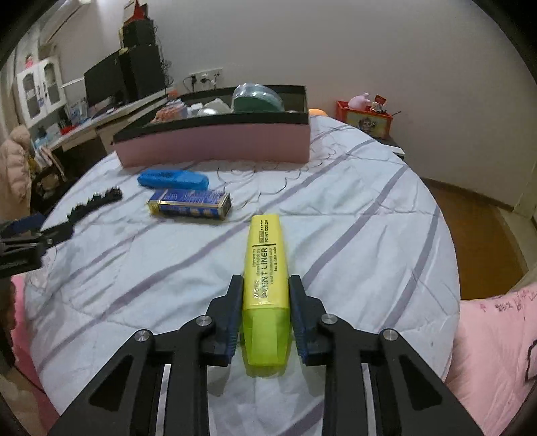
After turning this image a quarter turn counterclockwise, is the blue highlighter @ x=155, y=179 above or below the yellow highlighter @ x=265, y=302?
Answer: Below
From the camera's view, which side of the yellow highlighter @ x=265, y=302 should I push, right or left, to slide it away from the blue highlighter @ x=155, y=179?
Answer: Left
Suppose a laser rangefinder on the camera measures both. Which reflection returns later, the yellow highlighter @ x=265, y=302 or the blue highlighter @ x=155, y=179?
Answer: The blue highlighter
